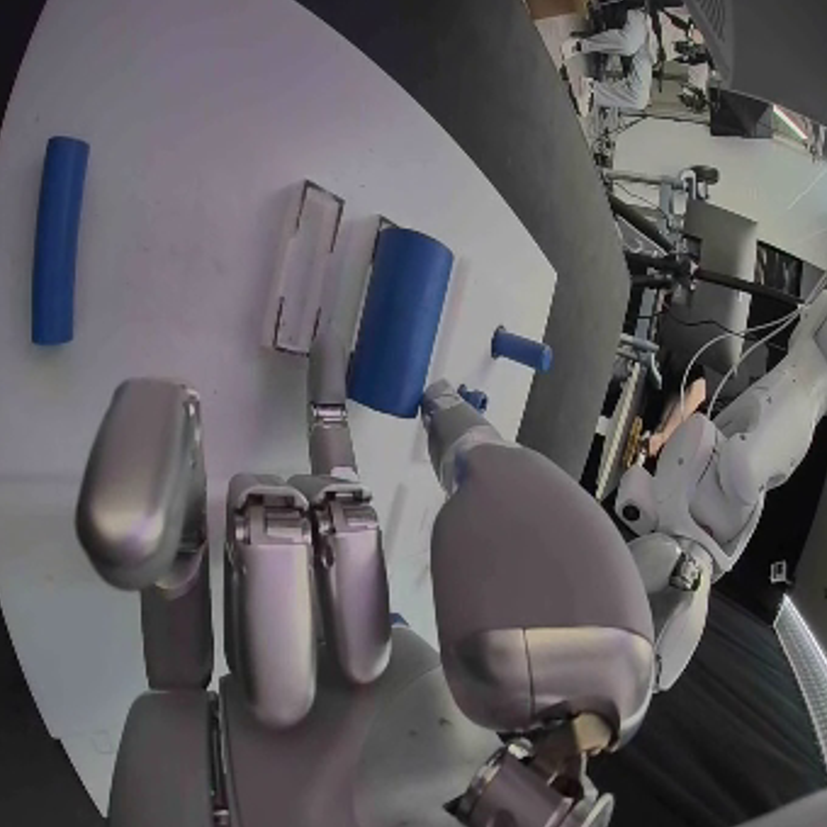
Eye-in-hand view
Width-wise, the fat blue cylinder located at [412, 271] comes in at 1.2 inches.
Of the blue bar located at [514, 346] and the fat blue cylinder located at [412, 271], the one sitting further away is the blue bar.
